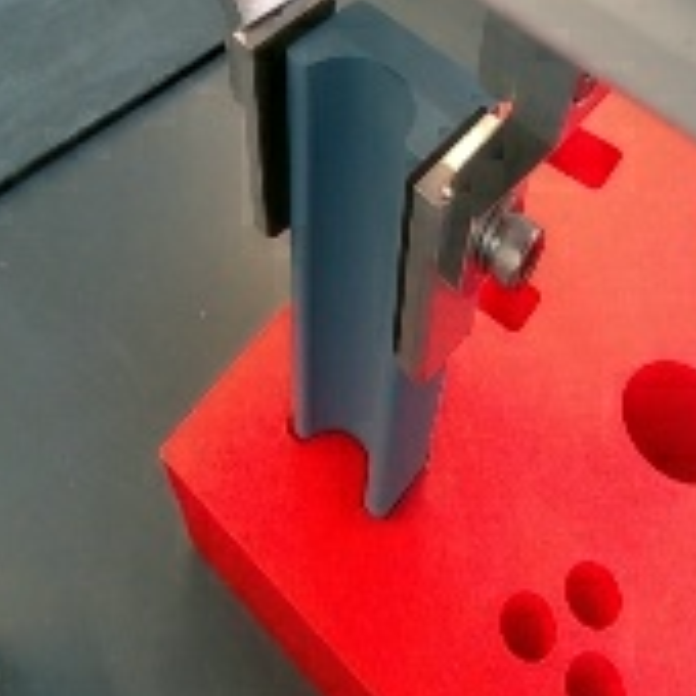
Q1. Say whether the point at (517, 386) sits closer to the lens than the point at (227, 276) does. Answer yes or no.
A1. yes

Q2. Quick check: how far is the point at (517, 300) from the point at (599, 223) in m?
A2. 0.040 m

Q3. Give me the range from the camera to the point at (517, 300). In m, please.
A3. 0.236 m

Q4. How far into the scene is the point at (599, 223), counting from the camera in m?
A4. 0.244 m

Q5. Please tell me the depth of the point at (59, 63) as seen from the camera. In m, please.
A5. 0.345 m

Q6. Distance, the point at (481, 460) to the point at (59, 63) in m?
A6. 0.285 m

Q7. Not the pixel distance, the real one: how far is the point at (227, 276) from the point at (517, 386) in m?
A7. 0.151 m

